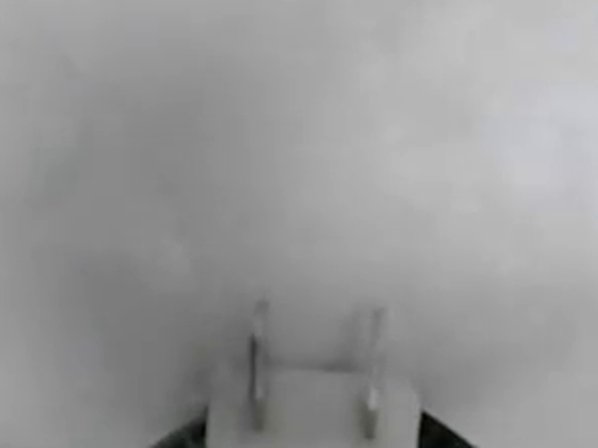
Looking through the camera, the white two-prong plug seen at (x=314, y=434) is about 10.8 centimetres away.
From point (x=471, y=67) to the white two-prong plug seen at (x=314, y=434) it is 4.9 centimetres.
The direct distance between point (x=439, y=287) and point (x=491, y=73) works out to 2.9 centimetres.
